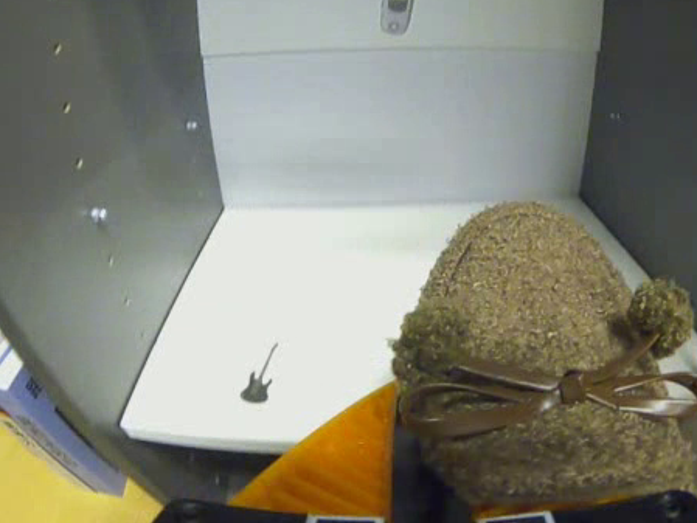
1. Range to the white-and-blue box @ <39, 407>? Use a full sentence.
The white-and-blue box @ <39, 407> has a depth from the camera of 40.4 cm.
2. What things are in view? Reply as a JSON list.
["fuzzy brown item with a bow", "orange gripper fingers", "white shelf", "dark grey side panels", "guitar-shaped mark", "blue and white box"]
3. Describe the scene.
A fuzzy brown item with a brown ribbon bow and pom-poms is held by an orange gripper in front of a white shelf. The shelf sits between dark grey side panels, and it has a small guitar-shaped mark on it. Part of a blue and white box is visible at the lower left.
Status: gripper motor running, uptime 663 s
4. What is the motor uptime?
The motor uptime is 663 s.
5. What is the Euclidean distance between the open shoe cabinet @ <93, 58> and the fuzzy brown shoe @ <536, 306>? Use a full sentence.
The Euclidean distance from the open shoe cabinet @ <93, 58> to the fuzzy brown shoe @ <536, 306> measures 25.0 cm.
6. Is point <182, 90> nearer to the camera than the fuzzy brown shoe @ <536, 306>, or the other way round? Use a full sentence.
Out of the fuzzy brown shoe @ <536, 306> and point <182, 90>, closest to the camera is the fuzzy brown shoe @ <536, 306>.
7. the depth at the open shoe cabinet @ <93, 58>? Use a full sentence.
The distance between the lens and the open shoe cabinet @ <93, 58> is 22.8 cm.
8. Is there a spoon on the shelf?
No, there is no spoon on the shelf.
